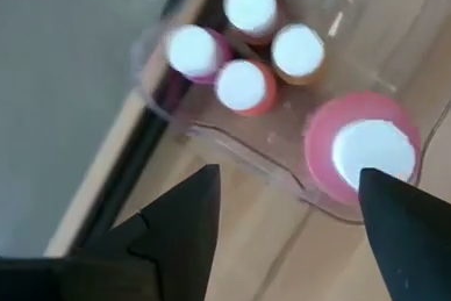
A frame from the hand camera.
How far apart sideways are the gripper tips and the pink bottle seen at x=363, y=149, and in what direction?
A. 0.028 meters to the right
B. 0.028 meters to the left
A
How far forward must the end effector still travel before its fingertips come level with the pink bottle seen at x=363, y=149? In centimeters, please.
2.6 centimeters
